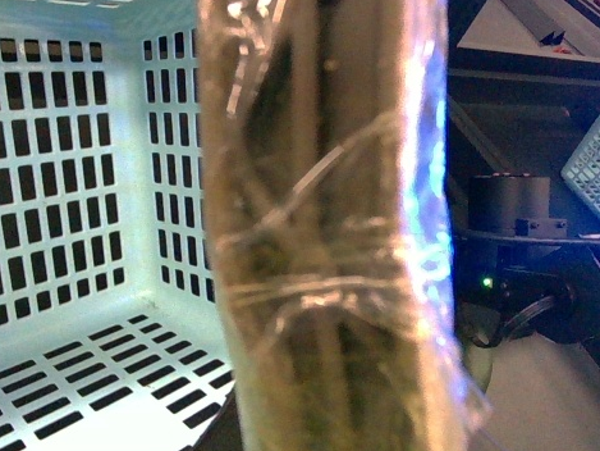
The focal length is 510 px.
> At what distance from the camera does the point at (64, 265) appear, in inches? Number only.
12.8
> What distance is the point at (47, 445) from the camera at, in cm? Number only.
24.7
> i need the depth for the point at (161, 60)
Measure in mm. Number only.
305
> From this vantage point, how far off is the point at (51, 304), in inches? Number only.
12.7
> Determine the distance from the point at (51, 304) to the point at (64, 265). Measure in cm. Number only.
2.6
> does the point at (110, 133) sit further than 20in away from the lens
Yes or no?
no
